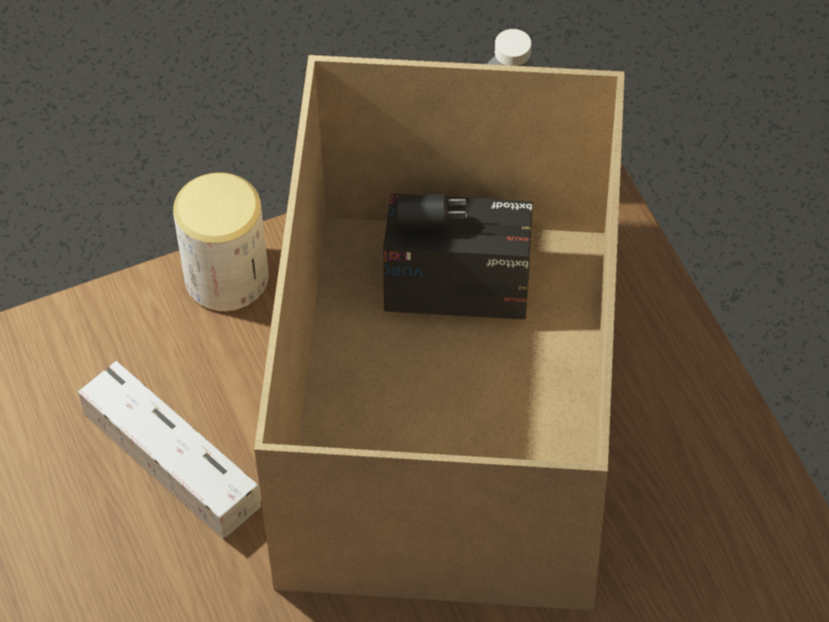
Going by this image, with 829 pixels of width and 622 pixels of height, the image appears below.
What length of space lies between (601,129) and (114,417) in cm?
47.5

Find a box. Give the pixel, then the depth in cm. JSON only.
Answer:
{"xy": [461, 262], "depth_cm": 204.2}

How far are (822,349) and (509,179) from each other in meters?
0.928

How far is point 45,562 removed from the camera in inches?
77.77

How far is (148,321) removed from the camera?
6.919 feet

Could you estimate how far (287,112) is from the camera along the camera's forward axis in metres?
3.135

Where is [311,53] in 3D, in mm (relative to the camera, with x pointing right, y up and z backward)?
(-137, 341, -3191)

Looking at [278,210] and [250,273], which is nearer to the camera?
[250,273]

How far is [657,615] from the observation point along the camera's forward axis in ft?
6.362

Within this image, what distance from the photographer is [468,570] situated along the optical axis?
74.96 inches

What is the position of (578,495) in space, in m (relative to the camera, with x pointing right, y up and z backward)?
(0.122, -0.137, -1.793)

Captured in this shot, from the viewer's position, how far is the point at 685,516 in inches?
78.34

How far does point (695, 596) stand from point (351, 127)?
1.607ft

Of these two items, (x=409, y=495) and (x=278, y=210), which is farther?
(x=278, y=210)

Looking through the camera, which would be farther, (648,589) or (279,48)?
(279,48)

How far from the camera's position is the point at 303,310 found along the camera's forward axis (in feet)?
6.599

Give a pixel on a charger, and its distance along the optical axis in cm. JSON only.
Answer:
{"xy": [426, 212], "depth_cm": 202.9}

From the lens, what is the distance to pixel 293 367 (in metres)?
1.962

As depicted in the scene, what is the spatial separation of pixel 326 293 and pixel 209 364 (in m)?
0.123
